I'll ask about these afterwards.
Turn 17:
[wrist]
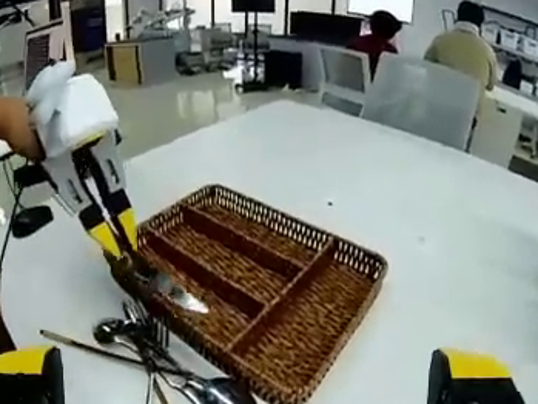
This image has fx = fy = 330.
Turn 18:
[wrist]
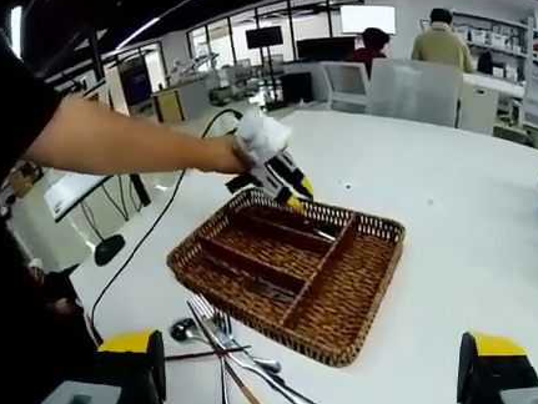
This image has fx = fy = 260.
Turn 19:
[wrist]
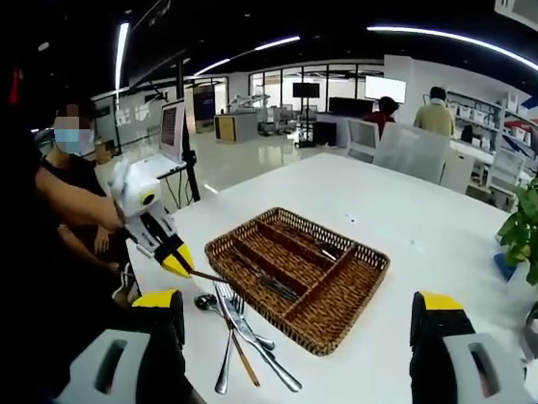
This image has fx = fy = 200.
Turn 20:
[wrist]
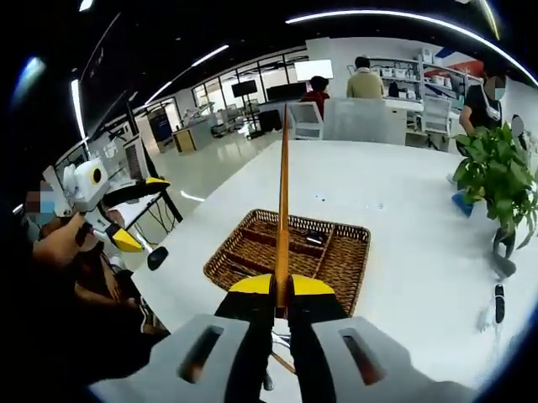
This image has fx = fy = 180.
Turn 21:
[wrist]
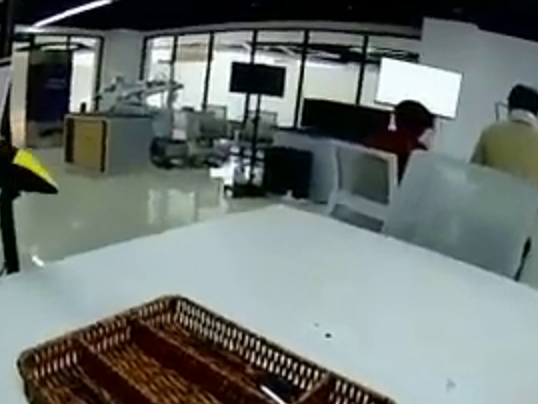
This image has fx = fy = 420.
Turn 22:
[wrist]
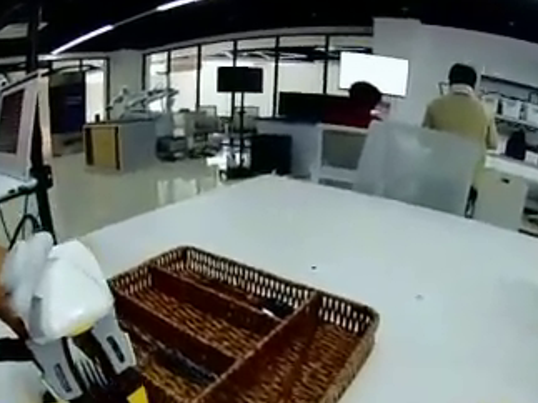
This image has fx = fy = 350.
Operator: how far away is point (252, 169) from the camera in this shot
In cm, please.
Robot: That's 501.2 cm.
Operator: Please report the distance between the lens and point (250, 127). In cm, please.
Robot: Depth: 561.2 cm.
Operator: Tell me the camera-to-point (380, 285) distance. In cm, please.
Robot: It's 58.4 cm away.
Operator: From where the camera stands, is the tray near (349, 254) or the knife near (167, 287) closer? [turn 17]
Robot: The knife, by the look of it.
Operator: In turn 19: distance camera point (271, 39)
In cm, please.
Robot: It's about 382.8 cm away.
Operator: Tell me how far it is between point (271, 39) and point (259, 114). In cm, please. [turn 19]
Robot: I'd say 218.8 cm.
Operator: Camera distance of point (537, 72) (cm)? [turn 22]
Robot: 360.9 cm from the camera.
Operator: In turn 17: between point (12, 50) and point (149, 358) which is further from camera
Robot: Probably point (12, 50).
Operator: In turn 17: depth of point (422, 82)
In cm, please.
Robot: About 108.2 cm.
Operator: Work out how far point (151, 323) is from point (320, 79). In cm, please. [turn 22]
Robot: Straight line: 574.8 cm.
